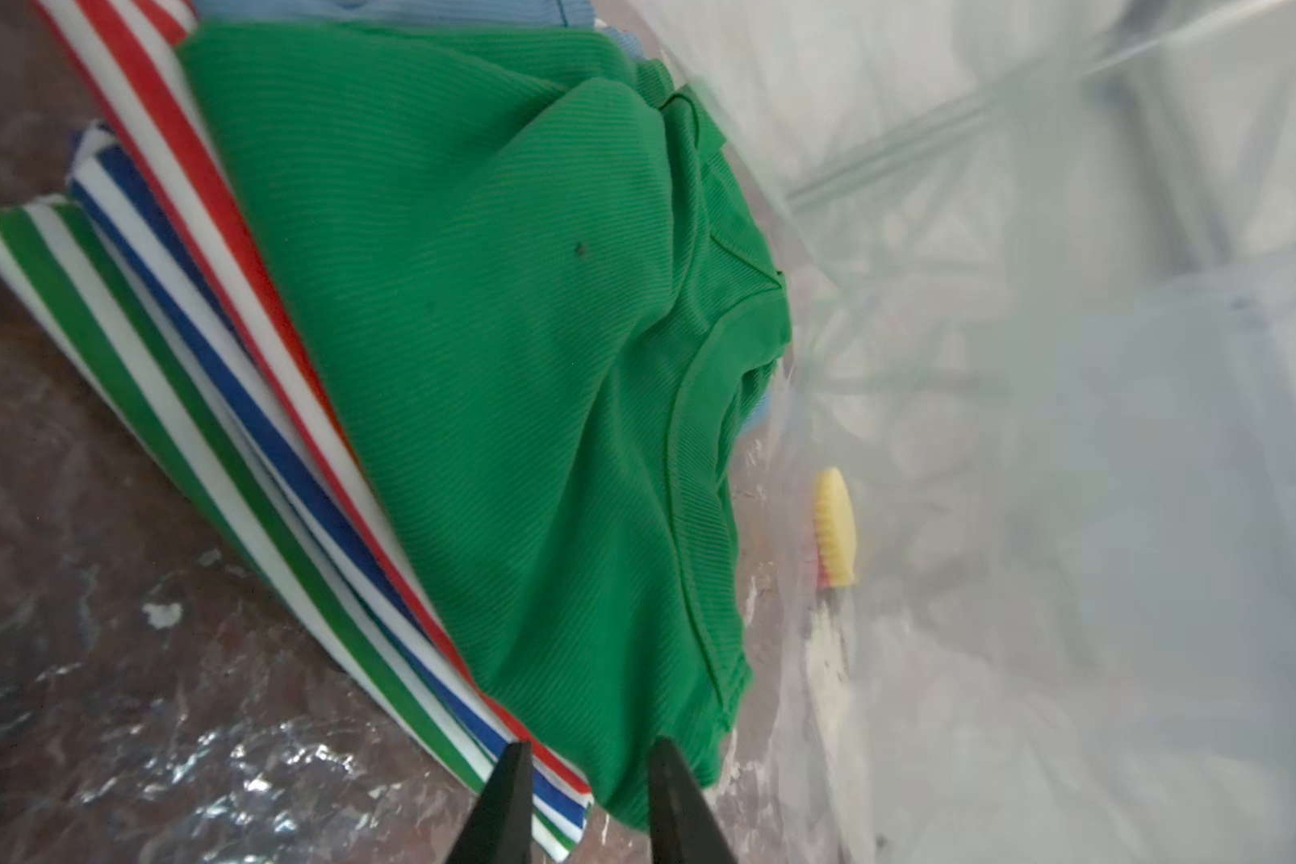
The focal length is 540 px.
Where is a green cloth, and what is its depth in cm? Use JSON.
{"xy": [524, 273], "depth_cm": 13.1}
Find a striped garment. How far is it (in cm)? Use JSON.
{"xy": [110, 189], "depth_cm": 9.6}
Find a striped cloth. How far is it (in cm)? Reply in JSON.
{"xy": [120, 31], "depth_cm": 8.7}
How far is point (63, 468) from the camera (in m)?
0.099
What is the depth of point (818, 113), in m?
0.604
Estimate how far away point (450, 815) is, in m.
0.151
